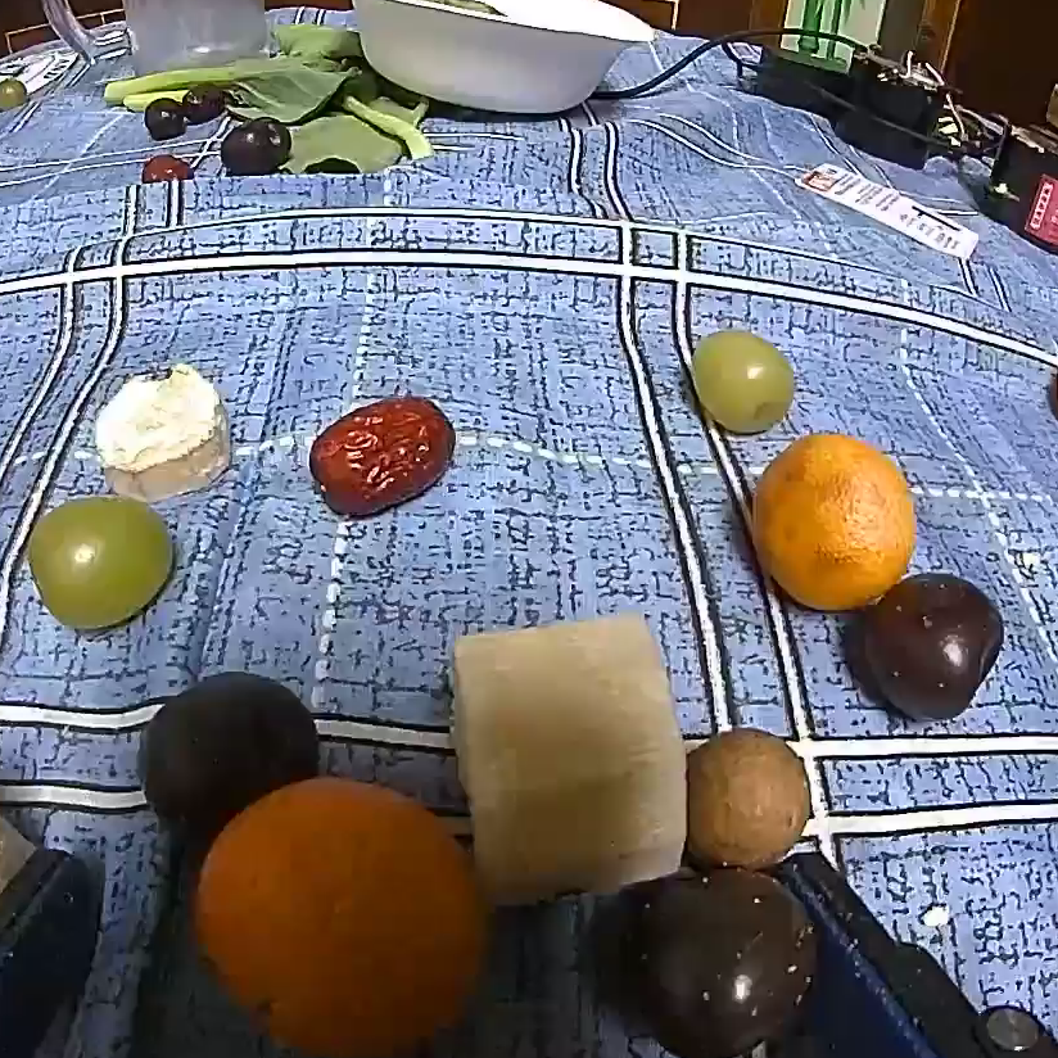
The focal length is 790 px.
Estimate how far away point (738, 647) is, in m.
0.136
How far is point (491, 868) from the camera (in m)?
0.090
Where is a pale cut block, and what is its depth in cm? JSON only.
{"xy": [570, 759], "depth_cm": 9.0}
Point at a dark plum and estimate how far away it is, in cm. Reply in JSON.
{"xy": [718, 964], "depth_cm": 8.3}
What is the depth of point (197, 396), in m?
0.158
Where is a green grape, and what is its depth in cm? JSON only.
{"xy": [102, 563], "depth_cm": 12.9}
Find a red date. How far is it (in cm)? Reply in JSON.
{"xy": [380, 453], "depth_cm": 14.7}
